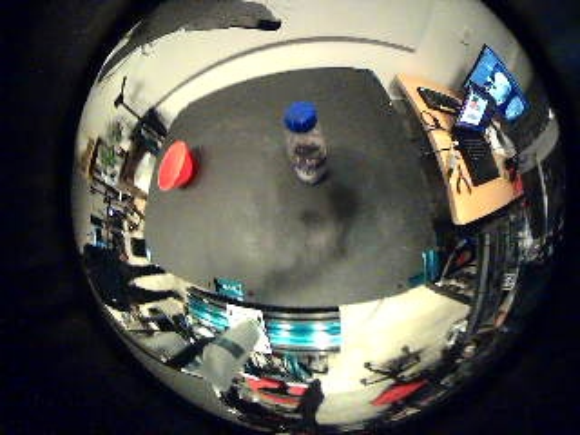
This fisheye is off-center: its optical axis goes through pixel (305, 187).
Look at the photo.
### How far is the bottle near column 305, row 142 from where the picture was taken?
~18.9 cm

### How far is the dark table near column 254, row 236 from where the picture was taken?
~30.7 cm

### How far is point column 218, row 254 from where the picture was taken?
~29.3 cm

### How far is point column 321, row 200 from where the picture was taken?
~33.0 cm

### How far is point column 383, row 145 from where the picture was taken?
~37.3 cm

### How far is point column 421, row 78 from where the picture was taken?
~53.5 cm

